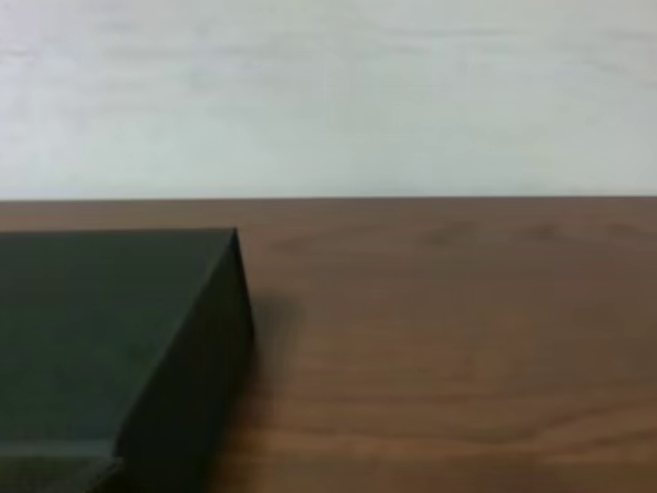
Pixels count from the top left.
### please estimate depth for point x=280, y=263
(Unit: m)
0.516 metres

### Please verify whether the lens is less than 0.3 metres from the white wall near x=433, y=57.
No

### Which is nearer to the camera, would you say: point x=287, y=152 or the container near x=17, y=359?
The container near x=17, y=359

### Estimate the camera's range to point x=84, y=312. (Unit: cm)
32.3 centimetres

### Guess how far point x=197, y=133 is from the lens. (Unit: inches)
25.0 inches

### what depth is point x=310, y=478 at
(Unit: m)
0.310 metres

